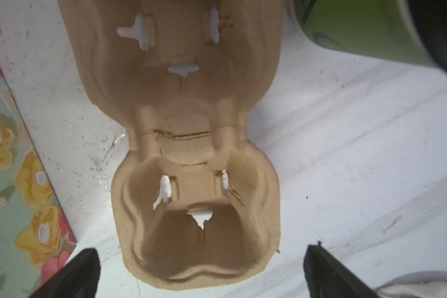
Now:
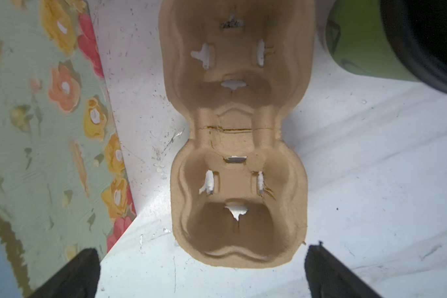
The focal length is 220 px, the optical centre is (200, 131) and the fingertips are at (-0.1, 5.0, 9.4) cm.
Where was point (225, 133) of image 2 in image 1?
[176, 140]
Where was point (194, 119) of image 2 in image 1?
[133, 124]
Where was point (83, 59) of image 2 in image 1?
out of view
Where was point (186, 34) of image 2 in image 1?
[105, 3]
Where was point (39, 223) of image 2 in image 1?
out of view
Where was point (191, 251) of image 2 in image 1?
[150, 280]
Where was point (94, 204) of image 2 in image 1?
[2, 261]
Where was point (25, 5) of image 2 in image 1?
out of view
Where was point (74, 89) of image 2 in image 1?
out of view
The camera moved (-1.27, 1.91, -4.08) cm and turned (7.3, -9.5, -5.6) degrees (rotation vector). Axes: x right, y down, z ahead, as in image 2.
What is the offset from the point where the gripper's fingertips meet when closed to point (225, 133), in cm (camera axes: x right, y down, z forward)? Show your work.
Match in image 1: (176, 140)
Lens distortion: small
Corrected for the turn = (176, 140) rotated by (-7.3, 9.5, 5.6) degrees = (210, 168)
Disparity in y = 168 - 133 = 35 px
Pixels from centre = 168 - 131 = 37 px
Depth = (focal length × move down - pixels from centre × move ahead) / disparity = (220 × 1.91 - 37 × (-4.08)) / 35 = (420.2 - (-150.96)) / 35 = 571.16 / 35 = 16.3 cm
Right of the camera = (x - centre x) × depth / focal length = (225 - 200) × 16.3 / 220 = 1.9 cm
Down from the camera = (y - centre y) × depth / focal length = (133 - 131) × 16.3 / 220 = 0.1 cm
Offset = (right, down, depth) - fingertips = (1.9, 0.1, 16.3) - (-0.1, 5.0, 9.4) = (2.0, -4.9, 6.9) cm
Between the fingers? no
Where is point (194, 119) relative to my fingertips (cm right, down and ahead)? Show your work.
Match in image 1: (133, 124)
Lens distortion: small
Corrected for the turn = (133, 124) rotated by (-7.3, 9.5, 5.6) degrees = (171, 147)
Disparity in y = 147 - 119 = 28 px
Pixels from centre = 147 - 131 = 16 px
Depth = (focal length × move down - pixels from centre × move ahead) / disparity = (220 × 1.91 - 16 × (-4.08)) / 28 = (420.2 - (-65.28)) / 28 = 485.48 / 28 = 17.3 cm
Right of the camera = (x - centre x) × depth / focal length = (194 - 200) × 17.3 / 220 = -0.5 cm
Down from the camera = (y - centre y) × depth / focal length = (119 - 131) × 17.3 / 220 = -0.9 cm
Offset = (right, down, depth) - fingertips = (-0.5, -0.9, 17.3) - (-0.1, 5.0, 9.4) = (-0.4, -5.9, 7.9) cm
Between the fingers? no
